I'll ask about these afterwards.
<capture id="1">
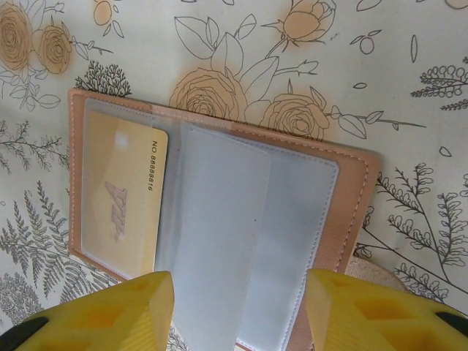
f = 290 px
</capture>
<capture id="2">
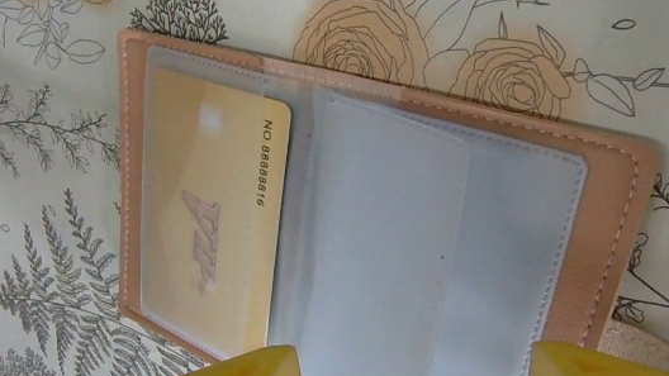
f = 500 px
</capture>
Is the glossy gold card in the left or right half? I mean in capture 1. left
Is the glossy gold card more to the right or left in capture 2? left
